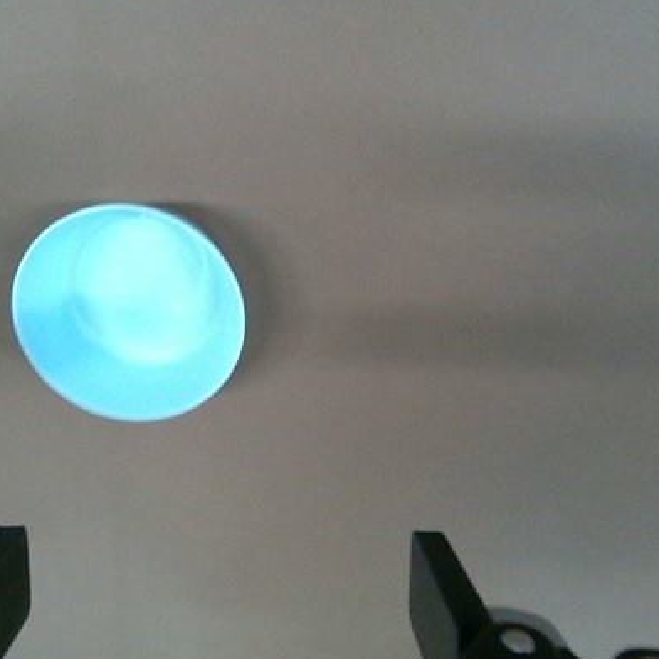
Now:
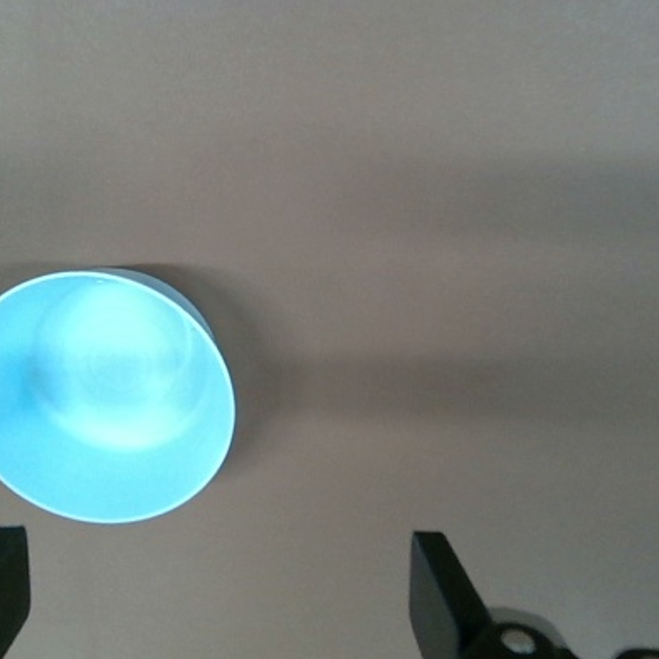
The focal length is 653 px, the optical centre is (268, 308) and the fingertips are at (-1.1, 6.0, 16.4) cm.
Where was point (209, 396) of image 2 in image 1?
[223, 316]
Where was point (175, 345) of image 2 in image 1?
[196, 272]
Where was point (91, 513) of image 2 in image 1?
[123, 409]
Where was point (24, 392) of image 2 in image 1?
[65, 310]
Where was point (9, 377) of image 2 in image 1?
[53, 297]
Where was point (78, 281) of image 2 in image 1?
[113, 215]
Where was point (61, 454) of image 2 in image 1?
[96, 363]
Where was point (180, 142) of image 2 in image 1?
[203, 97]
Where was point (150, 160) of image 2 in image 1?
[177, 113]
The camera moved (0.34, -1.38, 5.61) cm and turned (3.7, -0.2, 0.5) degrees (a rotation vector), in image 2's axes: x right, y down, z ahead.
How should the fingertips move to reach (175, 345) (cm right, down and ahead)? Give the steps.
Same point in image 1: (196, 272)
Lens distortion: small
With the camera's turn undone = (196, 272) rotated by (-3.7, 0.2, -0.5) degrees = (198, 315)
Parallax in y = 315 - 345 = -30 px
Pixels from centre = 315 - 308 = 7 px
Depth = (focal length * move down - pixels from centre * move ahead) / parallax = (653 * (-1.38) - 7 * 5.61) / (-30) = (-901.14 - 39.27) / (-30) = -940.41 / (-30) = 31.3 cm
Right of the camera = (x - centre x) * depth / focal length = (175 - 268) * 31.3 / 653 = -4.5 cm
Down from the camera = (y - centre y) * depth / focal length = (345 - 308) * 31.3 / 653 = 1.8 cm
From the fingertips = (right, down, depth) - fingertips = (-4.5, 1.8, 31.3) - (-1.1, 6.0, 16.4) = (-3.4, -4.2, 14.9) cm
Between the fingers? no
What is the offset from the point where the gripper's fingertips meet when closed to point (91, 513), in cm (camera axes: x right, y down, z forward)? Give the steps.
Same point in image 1: (123, 409)
Lens distortion: small
With the camera's turn undone = (123, 409) rotated by (-3.7, 0.2, -0.5) degrees = (125, 454)
Parallax in y = 454 - 513 = -59 px
Pixels from centre = 454 - 308 = 146 px
Depth = (focal length * move down - pixels from centre * move ahead) / parallax = (653 * (-1.38) - 146 * 5.61) / (-59) = (-901.14 - 819.06) / (-59) = -1720.2 / (-59) = 29.2 cm
Right of the camera = (x - centre x) * depth / focal length = (91 - 268) * 29.2 / 653 = -7.9 cm
Down from the camera = (y - centre y) * depth / focal length = (513 - 308) * 29.2 / 653 = 9.2 cm
From the fingertips = (right, down, depth) - fingertips = (-7.9, 9.2, 29.2) - (-1.1, 6.0, 16.4) = (-6.8, 3.2, 12.8) cm
Between the fingers? no
